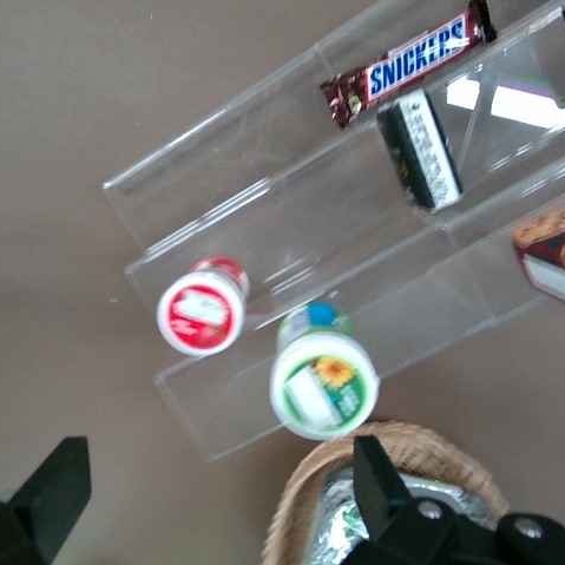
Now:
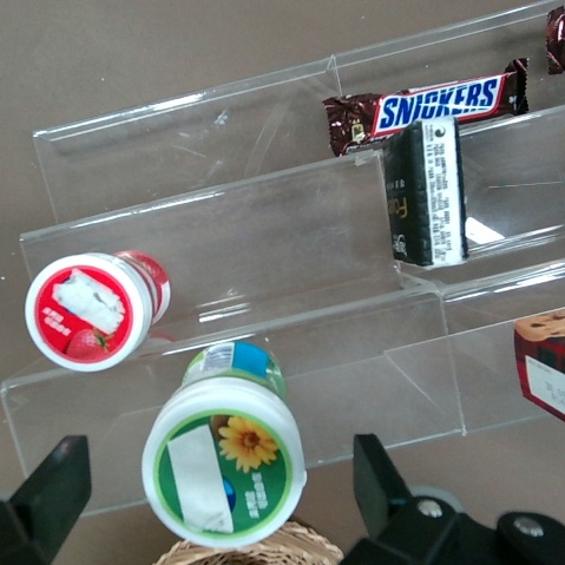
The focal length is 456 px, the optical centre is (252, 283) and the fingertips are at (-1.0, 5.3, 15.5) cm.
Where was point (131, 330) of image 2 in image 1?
[235, 318]
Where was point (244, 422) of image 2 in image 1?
[329, 359]
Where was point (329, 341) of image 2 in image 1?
[374, 284]
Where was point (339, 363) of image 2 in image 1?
[386, 295]
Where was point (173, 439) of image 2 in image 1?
[288, 381]
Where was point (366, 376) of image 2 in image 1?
[409, 300]
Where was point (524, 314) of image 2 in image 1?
[520, 220]
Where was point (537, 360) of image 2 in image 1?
[532, 257]
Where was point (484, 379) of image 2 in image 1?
[498, 278]
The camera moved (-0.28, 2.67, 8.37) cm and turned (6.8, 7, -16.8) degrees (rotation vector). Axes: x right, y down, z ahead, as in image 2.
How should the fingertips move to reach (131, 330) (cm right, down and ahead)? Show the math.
In image 1: (235, 318)
Lens distortion: small
Without the rotation = (235, 318) rotated by (-6.8, -7, 16.8) degrees = (161, 358)
Disparity in x = 161 - 131 = 30 px
Pixels from centre = 161 - 252 = -91 px
Depth = (focal length * move right - pixels from centre * move ahead) / disparity = (456 * (-0.28) - (-91) * 8.37) / 30 = (-127.68 - (-761.67)) / 30 = 633.99 / 30 = 21.1 cm
Right of the camera = (x - centre x) * depth / focal length = (131 - 252) * 21.1 / 456 = -5.6 cm
Down from the camera = (y - centre y) * depth / focal length = (330 - 283) * 21.1 / 456 = 2.2 cm
Offset = (right, down, depth) - fingertips = (-5.6, 2.2, 21.1) - (-1.0, 5.3, 15.5) = (-4.6, -3.1, 5.6) cm
Would closing now pinch that exact spot? no
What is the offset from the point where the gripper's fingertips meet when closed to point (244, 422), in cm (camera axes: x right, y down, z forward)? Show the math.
In image 1: (329, 359)
Lens distortion: small
Without the rotation = (329, 359) rotated by (-6.8, -7, 16.8) degrees = (241, 426)
Disparity in y = 426 - 422 = 4 px, too small to triangulate
Depth by eye ~ 14.7 cm
Right of the camera = (x - centre x) * depth / focal length = (244 - 252) * 14.7 / 456 = -0.3 cm
Down from the camera = (y - centre y) * depth / focal length = (422 - 283) * 14.7 / 456 = 4.5 cm
Offset = (right, down, depth) - fingertips = (-0.3, 4.5, 14.7) - (-1.0, 5.3, 15.5) = (0.7, -0.8, -0.8) cm
Would closing now pinch that exact spot? yes
